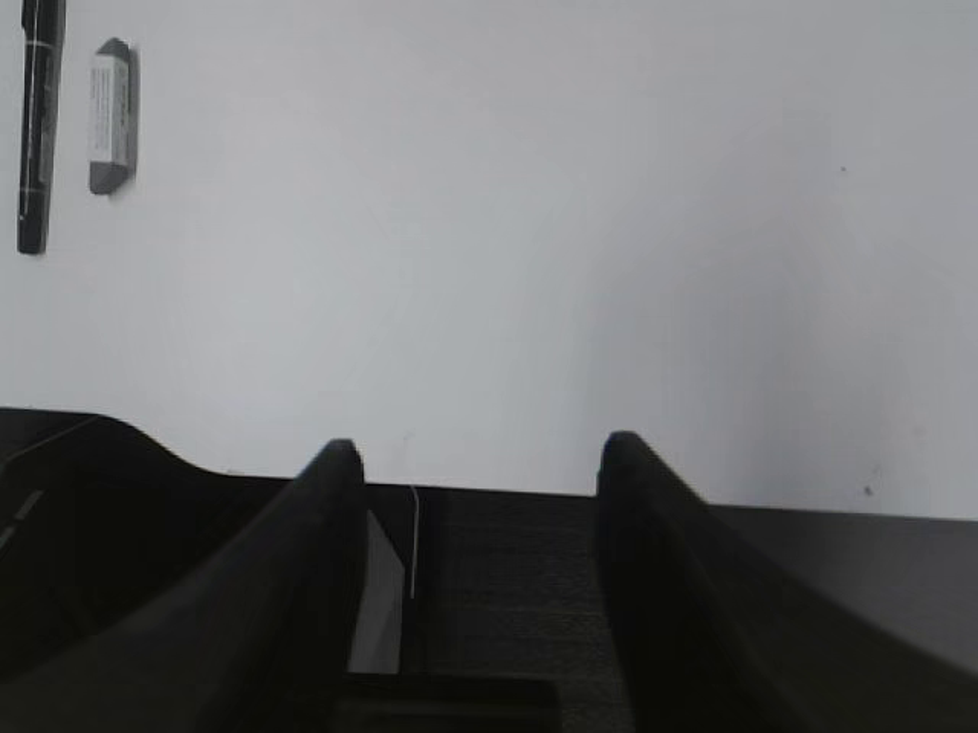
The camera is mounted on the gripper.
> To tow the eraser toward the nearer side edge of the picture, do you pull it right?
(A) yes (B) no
(B)
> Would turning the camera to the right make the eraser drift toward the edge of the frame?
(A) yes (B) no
(A)
